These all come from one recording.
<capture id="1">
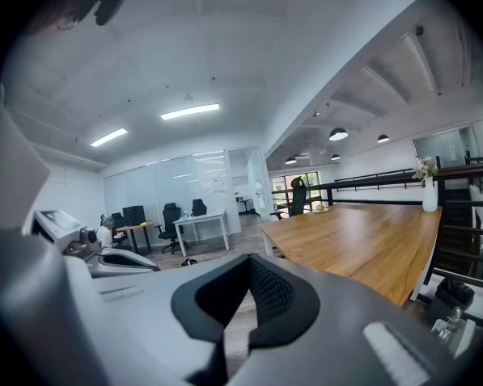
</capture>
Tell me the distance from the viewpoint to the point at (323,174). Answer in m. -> about 6.18 m
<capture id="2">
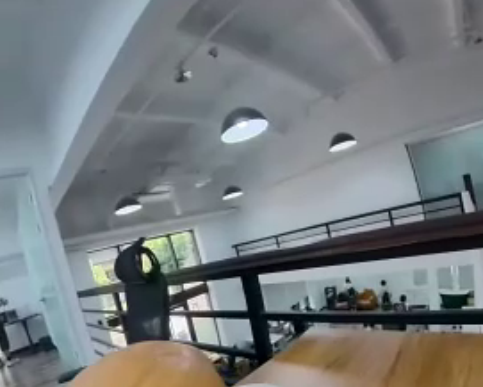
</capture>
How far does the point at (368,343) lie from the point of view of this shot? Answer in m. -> about 0.58 m
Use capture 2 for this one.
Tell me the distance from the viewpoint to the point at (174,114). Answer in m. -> about 4.71 m
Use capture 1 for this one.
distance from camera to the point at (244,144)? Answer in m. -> about 3.43 m
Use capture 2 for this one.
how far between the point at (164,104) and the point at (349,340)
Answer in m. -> about 4.37 m
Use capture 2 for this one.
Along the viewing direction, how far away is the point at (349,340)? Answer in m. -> about 0.62 m
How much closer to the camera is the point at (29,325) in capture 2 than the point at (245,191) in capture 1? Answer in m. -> 2.53 m
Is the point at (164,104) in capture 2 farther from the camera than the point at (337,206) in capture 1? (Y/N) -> Y
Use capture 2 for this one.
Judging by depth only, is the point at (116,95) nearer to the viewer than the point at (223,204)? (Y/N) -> Y
